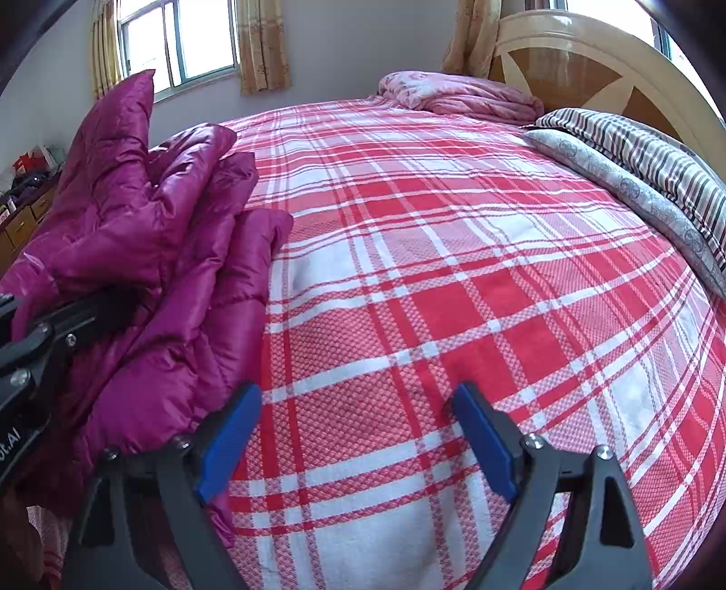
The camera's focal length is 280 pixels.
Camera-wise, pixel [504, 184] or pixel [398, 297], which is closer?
Pixel [398, 297], by the look of it.
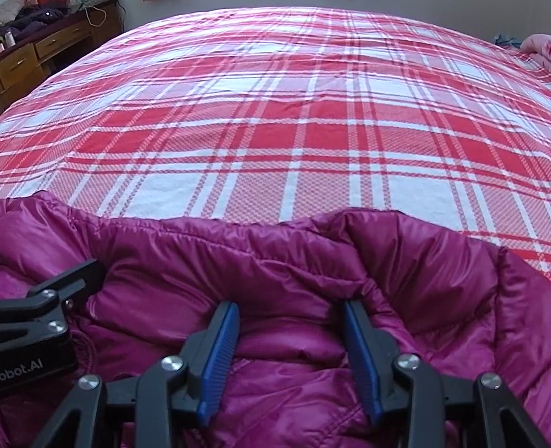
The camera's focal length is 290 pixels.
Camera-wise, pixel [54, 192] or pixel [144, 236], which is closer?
Pixel [144, 236], by the look of it.
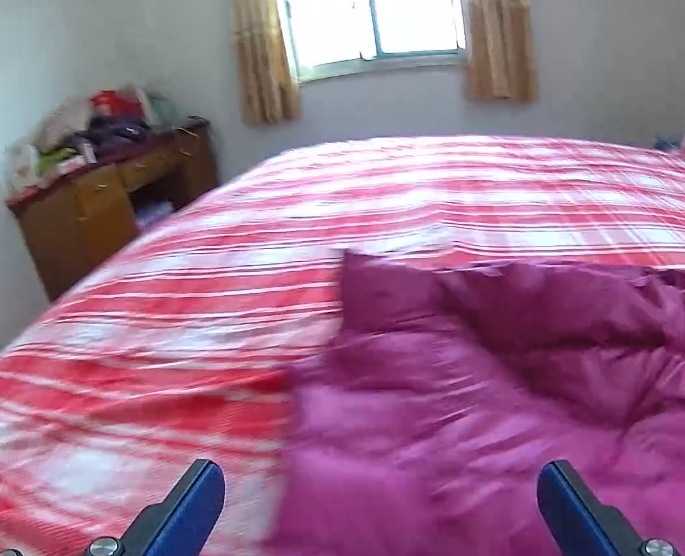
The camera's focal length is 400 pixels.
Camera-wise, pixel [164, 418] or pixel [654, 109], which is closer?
Pixel [164, 418], by the look of it.
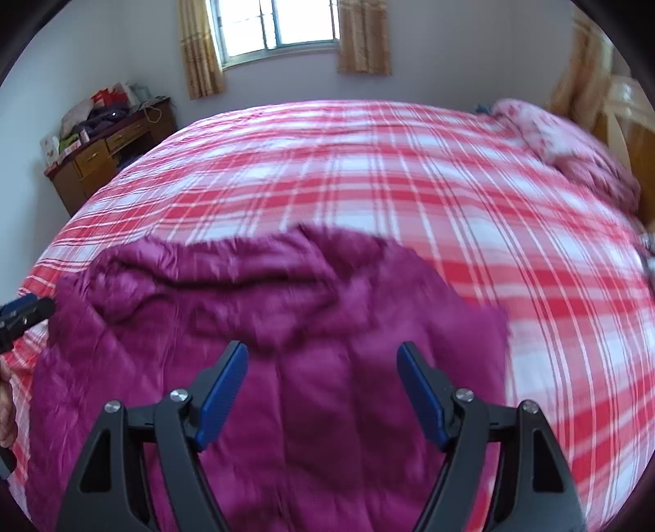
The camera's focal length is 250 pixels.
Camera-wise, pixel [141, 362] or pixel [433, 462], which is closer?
Pixel [433, 462], by the look of it.
